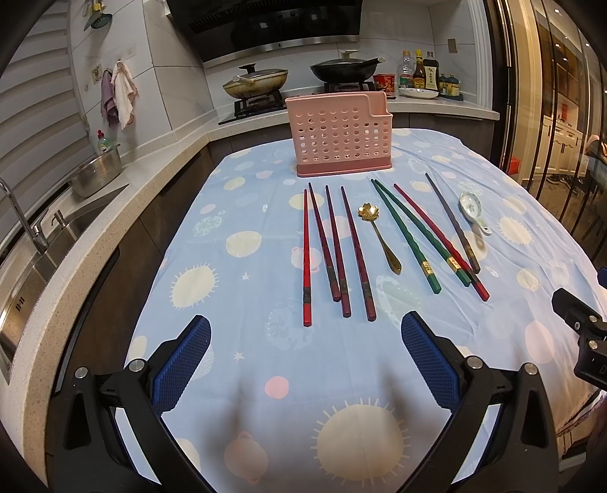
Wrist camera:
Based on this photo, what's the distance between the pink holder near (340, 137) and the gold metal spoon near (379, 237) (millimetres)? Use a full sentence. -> The real-world distance between the pink holder near (340, 137) and the gold metal spoon near (379, 237) is approximately 206 millimetres.
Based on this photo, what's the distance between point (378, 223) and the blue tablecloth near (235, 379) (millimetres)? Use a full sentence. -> The real-world distance between point (378, 223) and the blue tablecloth near (235, 379) is approximately 241 millimetres.
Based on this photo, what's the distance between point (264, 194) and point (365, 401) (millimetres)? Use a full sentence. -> The real-world distance between point (264, 194) and point (365, 401) is approximately 340 millimetres.
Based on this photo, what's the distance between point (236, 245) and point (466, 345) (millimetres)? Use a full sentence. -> The real-world distance between point (236, 245) and point (466, 345) is approximately 282 millimetres.
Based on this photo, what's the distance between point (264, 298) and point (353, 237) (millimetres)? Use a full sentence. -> The real-world distance between point (264, 298) and point (353, 237) is approximately 124 millimetres.
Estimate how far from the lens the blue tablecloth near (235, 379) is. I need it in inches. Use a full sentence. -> The z-distance from the camera to the blue tablecloth near (235, 379) is 6.5 inches.
